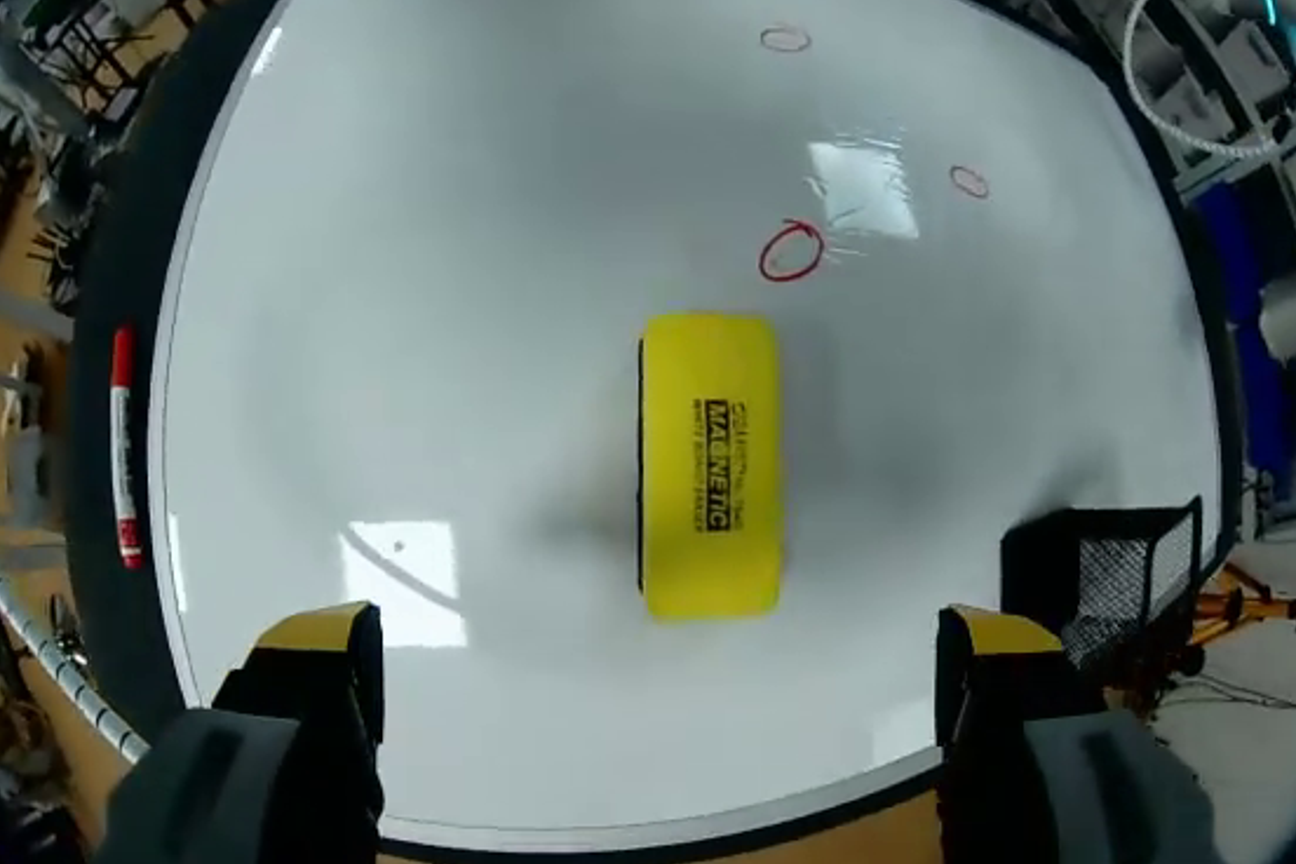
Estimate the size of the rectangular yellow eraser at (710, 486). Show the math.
Real size ≈ 10.8 cm
Opposite edges: (710, 313), (710, 616)
Size in pixels = 616 - 313 = 303 px
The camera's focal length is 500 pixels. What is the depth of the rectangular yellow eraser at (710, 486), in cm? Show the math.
Distance from the camera = focal length * real size / size in pixels = 500 * 10.8 / 303 = 17.8 cm
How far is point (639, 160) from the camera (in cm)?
21.4
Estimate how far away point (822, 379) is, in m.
0.207
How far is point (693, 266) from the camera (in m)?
0.208
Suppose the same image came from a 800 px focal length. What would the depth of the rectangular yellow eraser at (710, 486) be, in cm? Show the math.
Distance from the camera = focal length * real size / size in pixels = 800 * 10.8 / 303 = 28.5 cm
